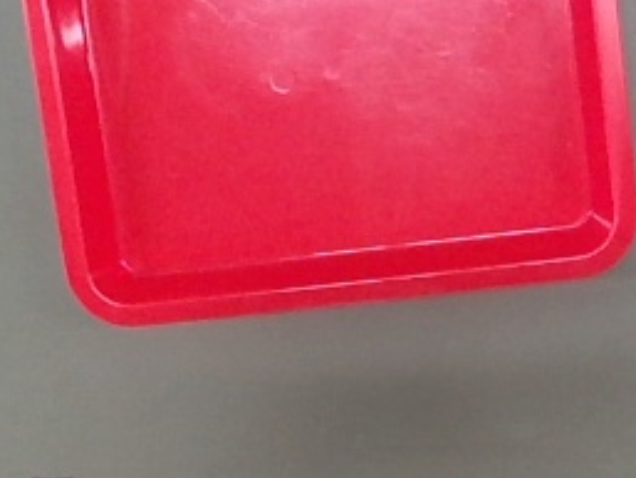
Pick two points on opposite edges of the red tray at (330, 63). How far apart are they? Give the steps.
True span ~ 32.9 cm
Edges: (41, 99), (619, 34)
Apparent span = sqrt((619 - 41)**2 + (99 - 34)**2) = 582 px
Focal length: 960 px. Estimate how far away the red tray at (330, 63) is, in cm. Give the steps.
Depth = focal length * true span / apparent span = 960 * 32.9 / 582 = 54.3 cm
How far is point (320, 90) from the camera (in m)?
0.569
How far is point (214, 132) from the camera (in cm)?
57.4
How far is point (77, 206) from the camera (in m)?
0.552
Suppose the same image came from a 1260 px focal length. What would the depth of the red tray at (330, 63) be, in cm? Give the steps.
Depth = focal length * true span / apparent span = 1260 * 32.9 / 582 = 71.2 cm
